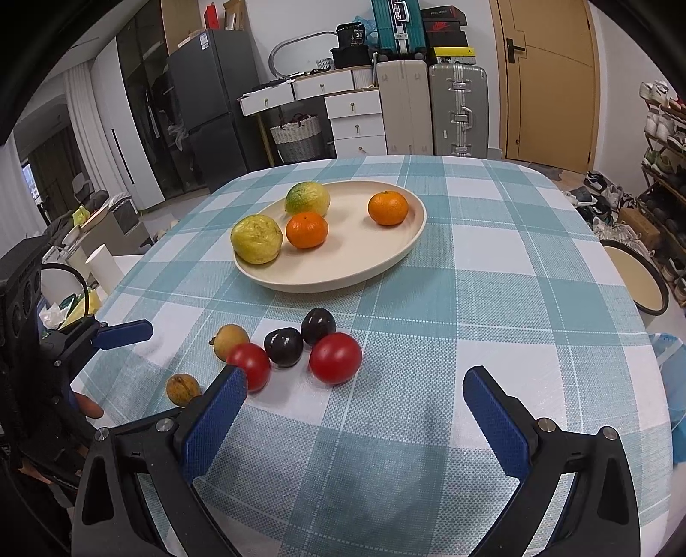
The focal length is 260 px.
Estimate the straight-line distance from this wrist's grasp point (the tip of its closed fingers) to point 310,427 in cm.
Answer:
6.1

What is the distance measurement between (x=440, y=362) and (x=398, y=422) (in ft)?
0.170

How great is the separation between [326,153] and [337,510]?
2185 mm

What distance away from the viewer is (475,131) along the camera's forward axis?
1336 mm

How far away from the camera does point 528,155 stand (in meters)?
1.712

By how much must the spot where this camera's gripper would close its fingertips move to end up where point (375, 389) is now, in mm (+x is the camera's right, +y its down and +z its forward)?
(12, 25, 37)

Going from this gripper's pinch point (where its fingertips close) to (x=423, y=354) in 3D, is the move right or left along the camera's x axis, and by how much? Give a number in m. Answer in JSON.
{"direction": "right", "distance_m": 0.048}

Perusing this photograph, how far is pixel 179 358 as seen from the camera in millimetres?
207

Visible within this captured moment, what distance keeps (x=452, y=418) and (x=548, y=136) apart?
8.544 ft

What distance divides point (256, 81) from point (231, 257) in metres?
2.348

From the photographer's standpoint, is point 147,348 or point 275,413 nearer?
point 275,413

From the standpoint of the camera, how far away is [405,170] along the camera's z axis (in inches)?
17.18

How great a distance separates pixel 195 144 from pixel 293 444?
8.455 ft

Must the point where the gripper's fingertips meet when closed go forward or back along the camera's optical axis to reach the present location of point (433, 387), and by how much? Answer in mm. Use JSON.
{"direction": "forward", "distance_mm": 31}

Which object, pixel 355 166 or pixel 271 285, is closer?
pixel 271 285

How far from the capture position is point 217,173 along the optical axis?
1947mm

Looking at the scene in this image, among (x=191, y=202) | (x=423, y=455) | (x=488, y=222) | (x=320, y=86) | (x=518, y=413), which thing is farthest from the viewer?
(x=191, y=202)

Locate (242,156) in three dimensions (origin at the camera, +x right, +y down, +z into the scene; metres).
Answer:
(-0.918, -1.147, 1.790)

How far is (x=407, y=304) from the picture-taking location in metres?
0.214

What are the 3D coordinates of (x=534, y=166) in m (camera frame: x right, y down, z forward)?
(1.539, -1.112, 1.668)

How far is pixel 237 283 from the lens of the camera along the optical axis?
10.66 inches

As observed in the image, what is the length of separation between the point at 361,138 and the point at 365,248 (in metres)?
1.705

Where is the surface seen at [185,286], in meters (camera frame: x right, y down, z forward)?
(-0.219, -0.013, 0.289)

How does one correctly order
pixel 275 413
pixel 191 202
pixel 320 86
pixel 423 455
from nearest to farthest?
pixel 423 455 → pixel 275 413 → pixel 320 86 → pixel 191 202

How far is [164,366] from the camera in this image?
7.98 inches

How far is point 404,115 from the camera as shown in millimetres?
1411
